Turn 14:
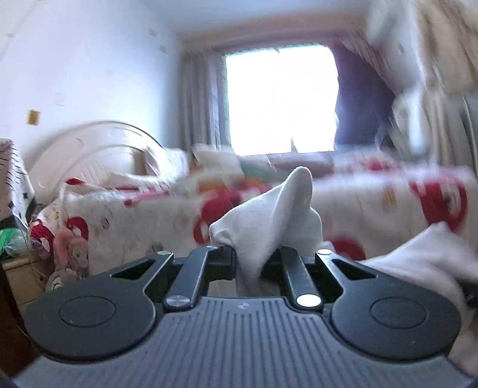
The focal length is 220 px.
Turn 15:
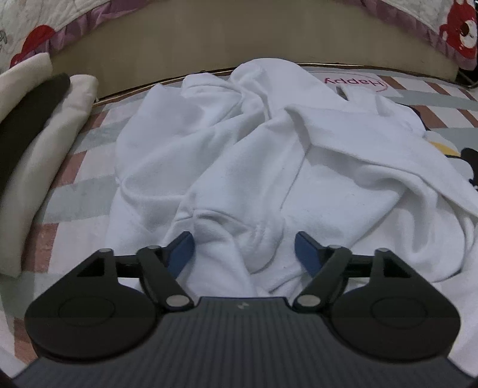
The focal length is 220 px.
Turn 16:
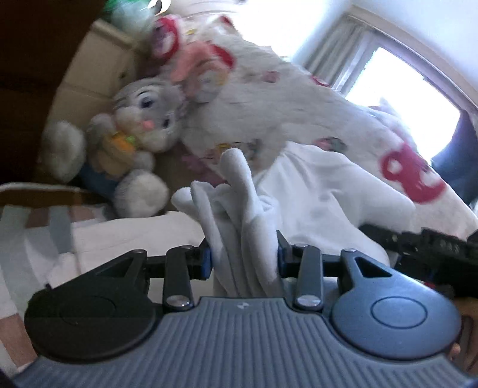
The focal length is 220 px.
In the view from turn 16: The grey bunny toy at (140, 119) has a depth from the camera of 44.8 centimeters.
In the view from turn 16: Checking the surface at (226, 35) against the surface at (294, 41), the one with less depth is the surface at (226, 35).
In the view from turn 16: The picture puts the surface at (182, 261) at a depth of 8.9 centimeters.
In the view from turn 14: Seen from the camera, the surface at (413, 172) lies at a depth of 58.2 centimeters.
